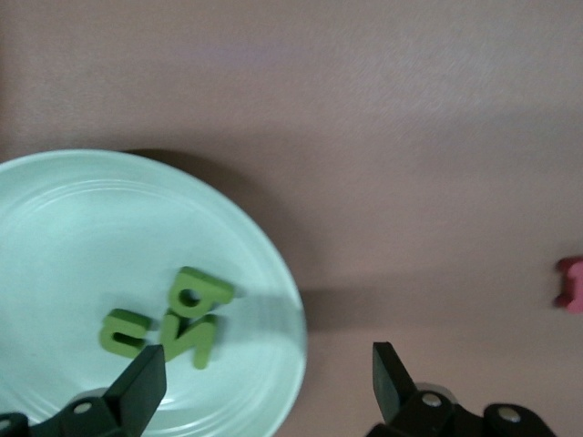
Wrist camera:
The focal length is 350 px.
The off-center distance of the green n-shaped letter at (124,330) from the gripper centerline is 7.9cm left.
Distance from the fingertips to the mint green plate at (100,227): 10.6cm.
Looking down the gripper's axis, the fingertips are behind the green n-shaped letter at (124,330) by 2.4cm.
